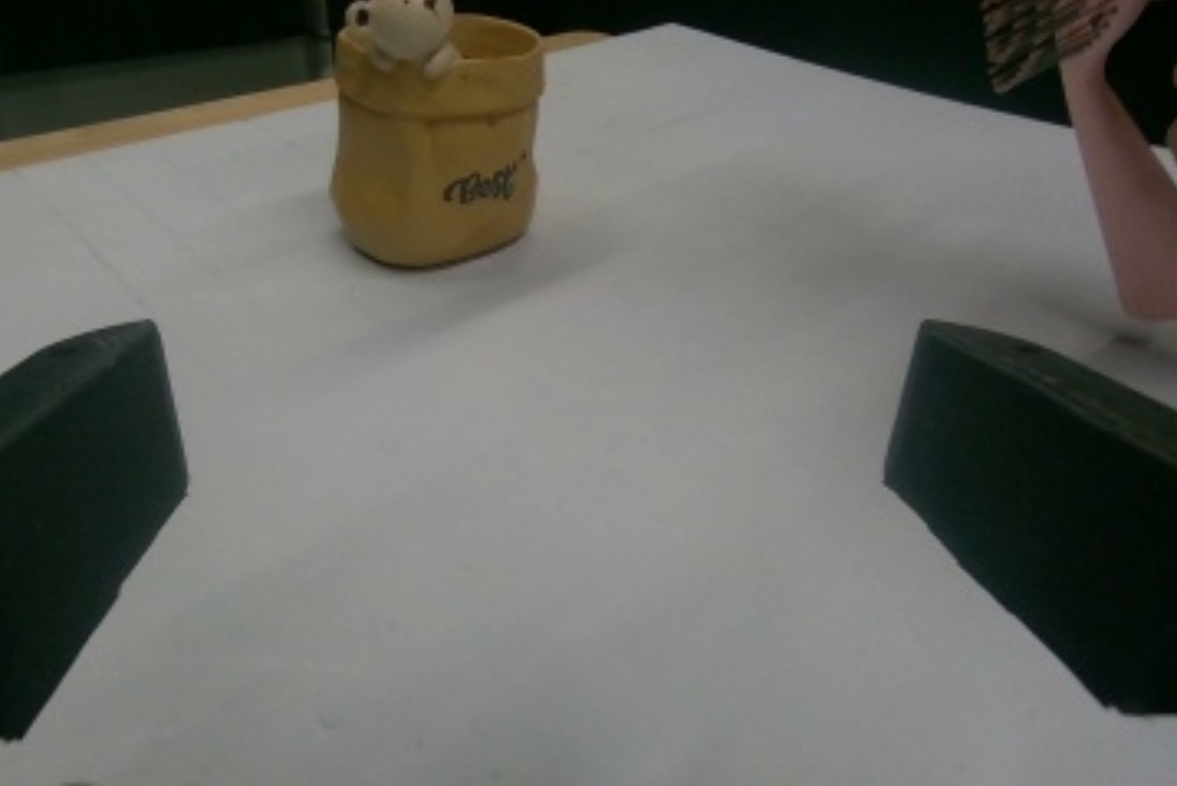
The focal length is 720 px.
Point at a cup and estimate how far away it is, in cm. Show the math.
Position in the image: (435, 143)
Opposite edges: (339, 129), (533, 137)
Size in the image = √((533 - 339)² + (137 - 129)²) = 194 px
Real size ≈ 7.3 cm
Distance = focal length · real size / size in the image = 720 · 7.3 / 194 = 27.1 cm
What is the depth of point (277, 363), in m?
0.236
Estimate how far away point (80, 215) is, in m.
0.310
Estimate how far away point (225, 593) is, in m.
0.168
